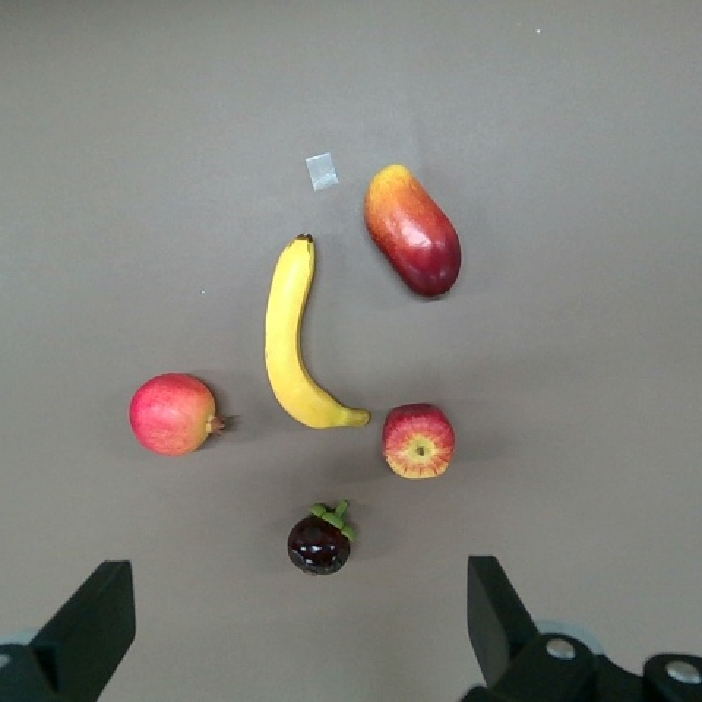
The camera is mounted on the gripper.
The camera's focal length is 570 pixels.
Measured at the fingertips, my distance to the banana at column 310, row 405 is 36.9 centimeters.
